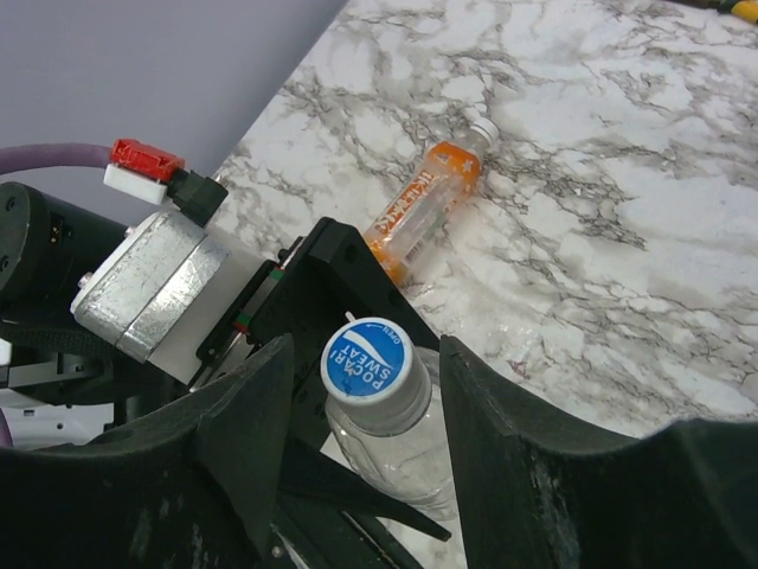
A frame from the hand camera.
The gap from the gripper tips to the bottle at <385, 417> is around 2 cm.
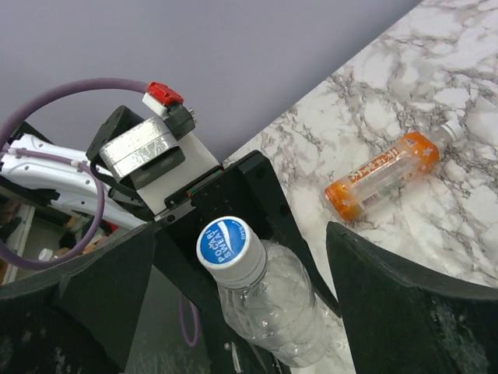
The gap from the gripper tips to the cap at <230, 251> is around 1 cm.
